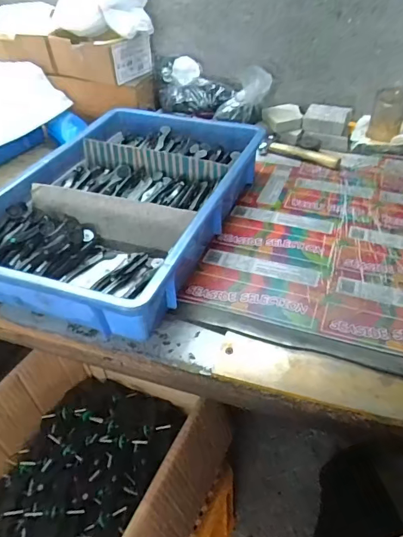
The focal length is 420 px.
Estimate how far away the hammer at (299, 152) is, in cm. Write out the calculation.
Edge pixels: (260, 145), (341, 162)
Real span across the line of sight ≈ 15.7 cm
Span in the image = √((341 - 260)² + (162 - 145)²) = 83 px
Distance from the camera = focal length · real span / span in the image = 420 · 15.7 / 83 = 79.4 cm
